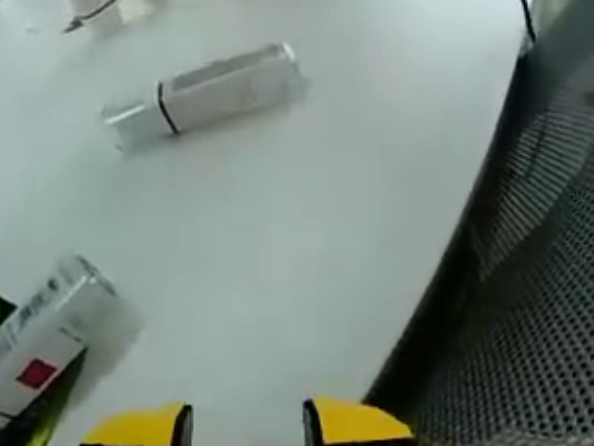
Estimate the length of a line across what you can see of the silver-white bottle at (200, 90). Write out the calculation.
Actual size ≈ 3.6 cm
Edges: (194, 69), (211, 125)
Size in the image = √((211 - 194)² + (125 - 69)²) = 59 px
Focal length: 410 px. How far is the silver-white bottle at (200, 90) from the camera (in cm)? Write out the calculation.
Distance = focal length · actual size / size in the image = 410 · 3.6 / 59 = 25.0 cm
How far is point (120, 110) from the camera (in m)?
0.243
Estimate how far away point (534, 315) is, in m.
0.123
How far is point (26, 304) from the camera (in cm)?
16.3
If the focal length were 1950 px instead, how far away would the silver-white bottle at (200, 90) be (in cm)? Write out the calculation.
Distance = focal length · actual size / size in the image = 1950 · 3.6 / 59 = 119.0 cm
